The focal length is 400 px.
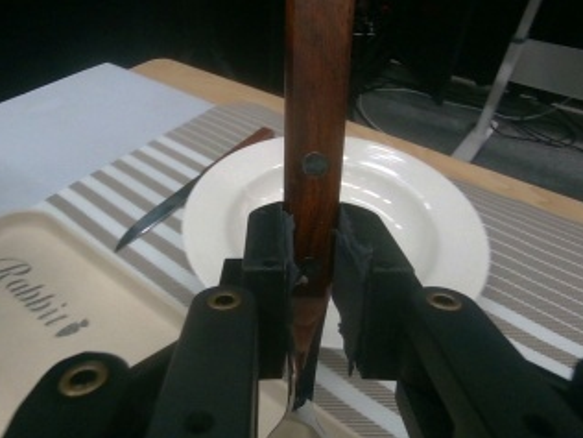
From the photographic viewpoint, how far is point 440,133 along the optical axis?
1680mm

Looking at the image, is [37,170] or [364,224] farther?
[37,170]

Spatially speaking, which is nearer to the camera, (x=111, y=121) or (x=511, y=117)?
(x=111, y=121)

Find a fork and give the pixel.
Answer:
(320, 108)

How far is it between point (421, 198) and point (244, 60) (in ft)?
4.447

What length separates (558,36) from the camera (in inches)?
58.87

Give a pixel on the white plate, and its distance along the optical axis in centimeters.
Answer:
(423,209), 31.4 centimeters

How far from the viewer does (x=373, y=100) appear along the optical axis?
1.877 m

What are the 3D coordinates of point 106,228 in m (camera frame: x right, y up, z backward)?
(-0.150, -0.007, -0.317)

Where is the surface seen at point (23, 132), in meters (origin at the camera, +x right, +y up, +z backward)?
(-0.290, 0.094, -0.416)

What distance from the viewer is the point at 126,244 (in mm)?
304

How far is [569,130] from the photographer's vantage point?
5.644ft

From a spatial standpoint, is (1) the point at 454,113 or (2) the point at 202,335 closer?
(2) the point at 202,335

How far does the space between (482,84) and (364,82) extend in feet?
1.768

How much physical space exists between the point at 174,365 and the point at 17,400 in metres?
0.224

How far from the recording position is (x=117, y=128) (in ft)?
1.404

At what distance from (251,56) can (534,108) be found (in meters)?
1.264

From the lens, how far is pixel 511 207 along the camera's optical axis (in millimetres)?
372

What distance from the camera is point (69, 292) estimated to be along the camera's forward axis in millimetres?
266
